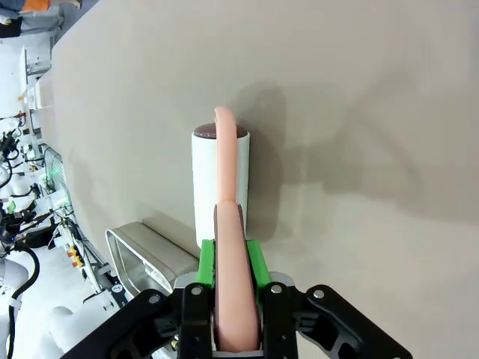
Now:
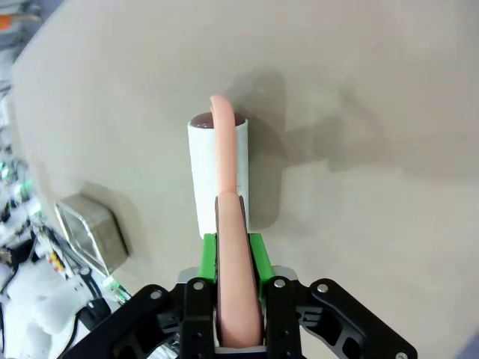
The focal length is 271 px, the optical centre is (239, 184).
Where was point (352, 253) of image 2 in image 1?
out of view
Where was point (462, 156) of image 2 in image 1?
out of view
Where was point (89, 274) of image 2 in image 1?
[122, 293]
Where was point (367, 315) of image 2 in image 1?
on the gripper
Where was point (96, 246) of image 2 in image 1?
hidden
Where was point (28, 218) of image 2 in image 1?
[51, 208]
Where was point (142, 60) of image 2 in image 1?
[347, 69]
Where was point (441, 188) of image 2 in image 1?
out of view
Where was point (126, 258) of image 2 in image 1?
hidden
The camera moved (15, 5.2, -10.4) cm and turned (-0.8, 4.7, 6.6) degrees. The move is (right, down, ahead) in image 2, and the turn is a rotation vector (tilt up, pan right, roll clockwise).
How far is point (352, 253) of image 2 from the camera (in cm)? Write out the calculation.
Same point in image 1: out of view, so can't triangulate
Depth ≈ 20.4 cm
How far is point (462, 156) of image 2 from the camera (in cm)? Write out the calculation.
Same point in image 1: out of view, so can't triangulate
Depth ≈ 13.0 cm
